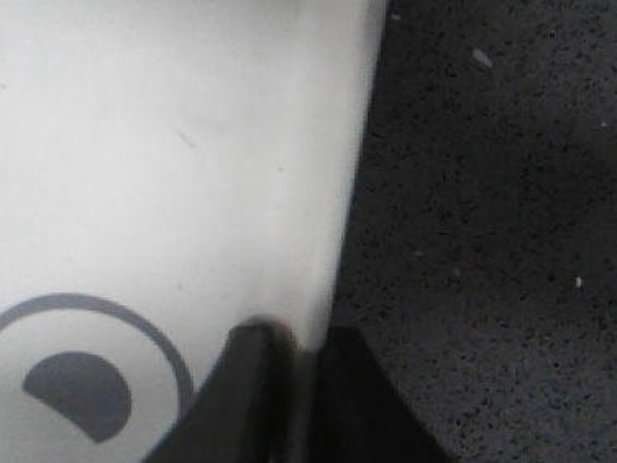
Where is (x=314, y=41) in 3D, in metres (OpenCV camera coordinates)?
(0.001, -0.027, 0.116)

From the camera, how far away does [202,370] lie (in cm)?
13.4

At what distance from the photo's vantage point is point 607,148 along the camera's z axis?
252mm

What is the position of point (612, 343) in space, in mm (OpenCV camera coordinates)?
(94, 35, 257)

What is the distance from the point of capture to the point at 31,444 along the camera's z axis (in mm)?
136

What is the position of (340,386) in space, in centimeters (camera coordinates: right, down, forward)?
(0.4, 1.8, 9.7)

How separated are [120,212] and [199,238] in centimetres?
1.3

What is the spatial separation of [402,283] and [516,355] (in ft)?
0.136

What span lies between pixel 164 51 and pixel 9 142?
0.090 feet

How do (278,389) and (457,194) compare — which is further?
(457,194)

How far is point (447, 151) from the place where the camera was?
25.1cm

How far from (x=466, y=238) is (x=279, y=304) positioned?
13.9 centimetres

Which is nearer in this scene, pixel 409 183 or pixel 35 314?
pixel 35 314

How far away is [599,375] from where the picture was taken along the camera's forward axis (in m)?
0.257

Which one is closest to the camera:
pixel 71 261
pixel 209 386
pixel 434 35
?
pixel 209 386

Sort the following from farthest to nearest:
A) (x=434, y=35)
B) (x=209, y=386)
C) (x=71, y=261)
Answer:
(x=434, y=35)
(x=71, y=261)
(x=209, y=386)

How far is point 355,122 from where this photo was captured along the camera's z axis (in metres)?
0.124

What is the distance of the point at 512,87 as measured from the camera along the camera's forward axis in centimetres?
25.0

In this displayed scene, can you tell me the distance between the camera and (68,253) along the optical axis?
0.418 feet

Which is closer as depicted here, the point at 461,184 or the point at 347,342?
the point at 347,342

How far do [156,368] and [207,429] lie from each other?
48 millimetres

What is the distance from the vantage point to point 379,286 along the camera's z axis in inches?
10.01
